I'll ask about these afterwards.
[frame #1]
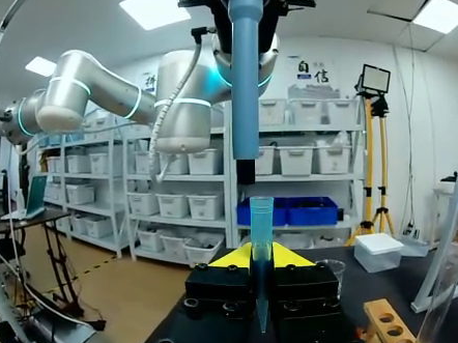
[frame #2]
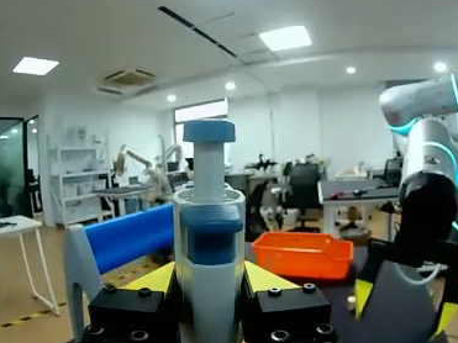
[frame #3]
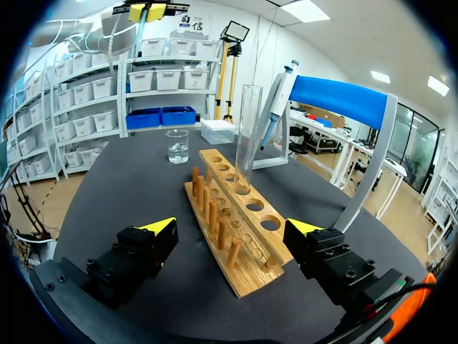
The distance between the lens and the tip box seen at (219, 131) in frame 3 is 0.54 m.
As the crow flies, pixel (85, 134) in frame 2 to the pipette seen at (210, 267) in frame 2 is 5.29 m.
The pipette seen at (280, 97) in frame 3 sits 0.29 m from the camera.
